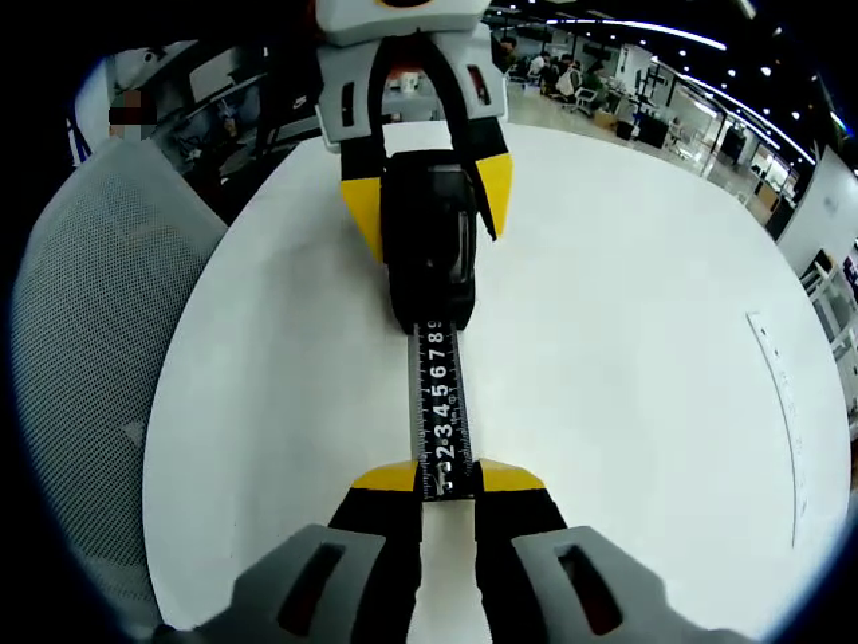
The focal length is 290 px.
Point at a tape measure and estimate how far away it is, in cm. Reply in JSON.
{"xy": [445, 456], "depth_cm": 11.8}
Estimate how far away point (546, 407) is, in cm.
14.3
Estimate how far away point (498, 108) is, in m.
0.114
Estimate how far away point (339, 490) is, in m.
0.118
